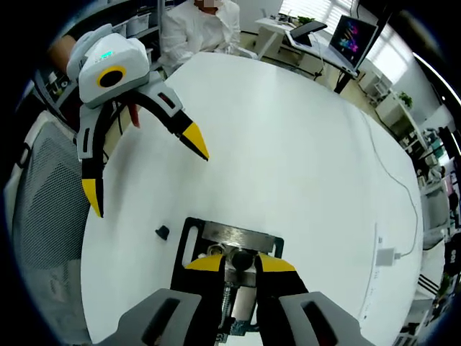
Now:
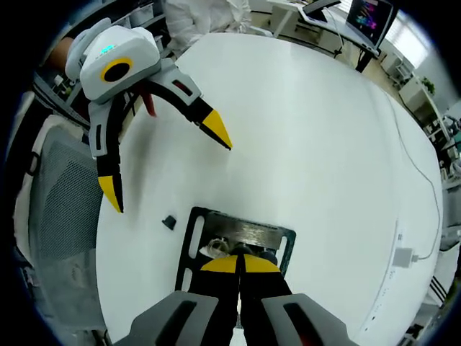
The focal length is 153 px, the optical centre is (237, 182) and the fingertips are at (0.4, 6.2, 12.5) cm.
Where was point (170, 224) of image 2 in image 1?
[163, 234]
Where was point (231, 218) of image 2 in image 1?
[226, 225]
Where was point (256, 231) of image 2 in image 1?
[249, 236]
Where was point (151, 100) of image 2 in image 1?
[136, 111]
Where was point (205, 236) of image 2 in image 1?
[201, 244]
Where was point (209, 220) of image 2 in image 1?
[207, 228]
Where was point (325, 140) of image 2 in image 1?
[303, 155]
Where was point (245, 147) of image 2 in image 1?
[229, 160]
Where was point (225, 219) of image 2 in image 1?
[220, 226]
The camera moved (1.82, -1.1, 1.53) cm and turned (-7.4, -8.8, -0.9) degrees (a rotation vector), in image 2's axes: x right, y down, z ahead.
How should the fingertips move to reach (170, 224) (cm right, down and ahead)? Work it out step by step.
Match in image 1: (163, 234)
Lens distortion: too large to triangulate
Depth by eye ≈ 17.5 cm
Right of the camera ≈ -8.5 cm
Down from the camera ≈ 5.2 cm
From the fingertips = (right, down, depth) - fingertips = (-8.5, 5.2, 17.5) - (0.4, 6.2, 12.5) = (-8.9, -1.0, 5.0) cm
Is that point where the fingertips would close? no
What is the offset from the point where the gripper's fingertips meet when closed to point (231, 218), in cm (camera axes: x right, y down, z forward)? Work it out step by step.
Match in image 1: (226, 225)
Lens distortion: small
Without the rotation = (226, 225) rotated by (7.4, 8.8, 0.9) degrees = (249, 204)
Disparity in x = 249 - 231 = 18 px
Pixels from centre = 249 - 237 = 12 px
Depth = (focal length · move right - pixels from centre · move ahead) / disparity = (153 · 1.82 - 12 · 1.53) / 18 = (278.46 - 18.36) / 18 = 260.1 / 18 = 14.5 cm
Right of the camera = (x - centre x) · depth / focal length = (231 - 237) · 14.5 / 153 = -0.6 cm
Down from the camera = (y - centre y) · depth / focal length = (218 - 182) · 14.5 / 153 = 3.4 cm
From the fingertips = (right, down, depth) - fingertips = (-0.6, 3.4, 14.5) - (0.4, 6.2, 12.5) = (-1.0, -2.8, 2.0) cm
Is that point where the fingertips would close? no
